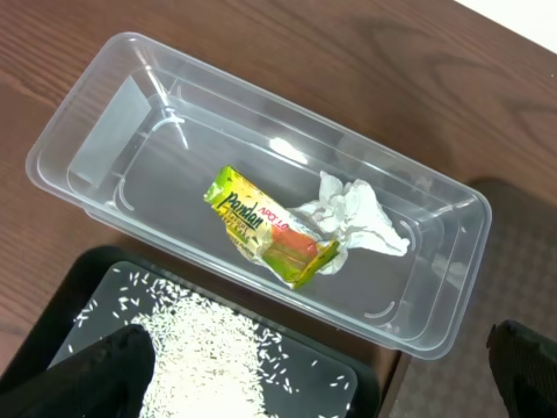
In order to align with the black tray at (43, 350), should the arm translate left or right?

left

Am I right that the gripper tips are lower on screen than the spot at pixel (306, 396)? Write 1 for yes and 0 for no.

0

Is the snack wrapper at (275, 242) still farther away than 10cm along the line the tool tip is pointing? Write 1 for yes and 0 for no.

1

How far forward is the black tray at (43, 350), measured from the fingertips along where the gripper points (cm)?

15.0cm

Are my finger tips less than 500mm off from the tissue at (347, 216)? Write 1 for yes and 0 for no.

1

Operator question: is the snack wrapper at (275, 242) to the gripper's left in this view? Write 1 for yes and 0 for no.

1

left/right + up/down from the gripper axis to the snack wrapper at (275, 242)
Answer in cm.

left: 3.8cm / down: 10.1cm

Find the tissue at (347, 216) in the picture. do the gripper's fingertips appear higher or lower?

lower

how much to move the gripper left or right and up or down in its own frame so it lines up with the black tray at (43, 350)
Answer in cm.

left: 22.3cm / down: 16.3cm

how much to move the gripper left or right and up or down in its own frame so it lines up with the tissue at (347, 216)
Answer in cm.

right: 2.6cm / down: 8.3cm

